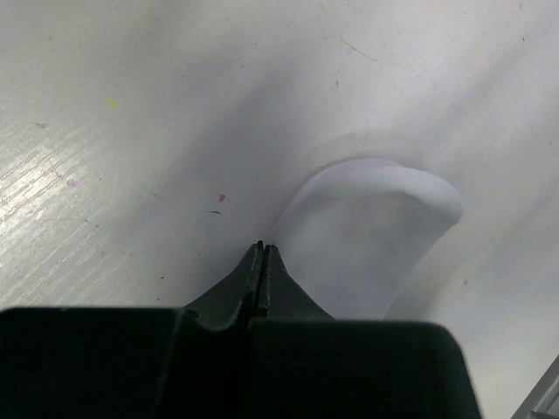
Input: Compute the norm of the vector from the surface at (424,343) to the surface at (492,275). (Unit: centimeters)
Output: roughly 22.4 cm
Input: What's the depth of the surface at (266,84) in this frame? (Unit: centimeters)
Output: roughly 13.8 cm
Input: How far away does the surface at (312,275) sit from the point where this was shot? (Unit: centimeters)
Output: roughly 16.4 cm
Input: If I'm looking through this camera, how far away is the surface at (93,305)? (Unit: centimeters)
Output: roughly 12.9 cm
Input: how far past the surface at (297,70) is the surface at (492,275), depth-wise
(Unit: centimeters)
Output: roughly 7.5 cm
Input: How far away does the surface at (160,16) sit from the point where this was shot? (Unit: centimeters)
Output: roughly 11.9 cm
